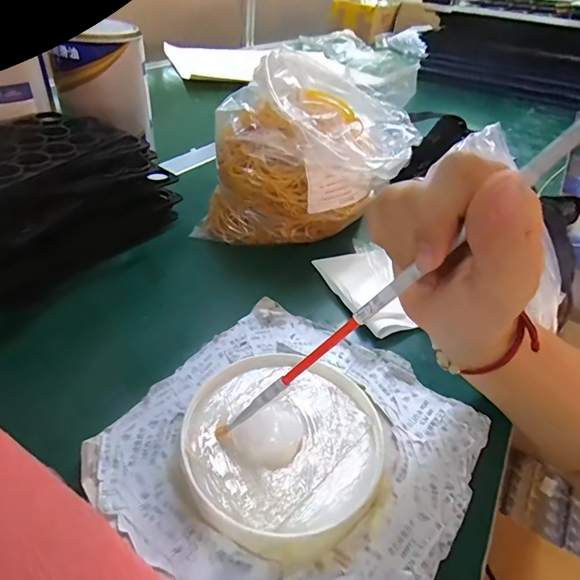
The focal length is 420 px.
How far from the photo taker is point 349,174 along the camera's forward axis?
0.384m

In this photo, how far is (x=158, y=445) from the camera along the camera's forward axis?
10.07 inches

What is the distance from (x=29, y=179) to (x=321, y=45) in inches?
48.93

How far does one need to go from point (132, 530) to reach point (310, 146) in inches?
11.98

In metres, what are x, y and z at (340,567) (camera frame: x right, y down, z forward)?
(0.026, 0.141, 0.213)

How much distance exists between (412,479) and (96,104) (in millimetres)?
500

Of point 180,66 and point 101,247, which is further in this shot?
point 180,66

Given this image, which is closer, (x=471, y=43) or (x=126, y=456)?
(x=126, y=456)

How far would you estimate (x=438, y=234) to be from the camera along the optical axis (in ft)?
0.518

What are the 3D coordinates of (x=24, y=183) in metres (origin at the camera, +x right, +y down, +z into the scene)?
(-0.201, -0.081, 0.319)

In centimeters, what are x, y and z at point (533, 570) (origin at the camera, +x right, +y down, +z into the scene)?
(36.4, 41.8, 62.8)

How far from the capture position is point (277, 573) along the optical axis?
208 millimetres

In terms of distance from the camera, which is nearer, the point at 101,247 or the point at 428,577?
the point at 428,577

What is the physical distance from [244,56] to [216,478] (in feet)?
3.901

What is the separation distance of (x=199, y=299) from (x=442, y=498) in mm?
255

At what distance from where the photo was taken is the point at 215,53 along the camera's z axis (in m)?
1.140

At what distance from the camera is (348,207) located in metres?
0.418

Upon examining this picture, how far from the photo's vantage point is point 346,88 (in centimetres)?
44.4

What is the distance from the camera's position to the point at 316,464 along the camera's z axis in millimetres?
245

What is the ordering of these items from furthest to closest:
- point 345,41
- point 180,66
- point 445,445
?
point 345,41, point 180,66, point 445,445

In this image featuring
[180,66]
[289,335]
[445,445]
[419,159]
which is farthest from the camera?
[180,66]

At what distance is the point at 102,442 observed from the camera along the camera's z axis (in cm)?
25.1
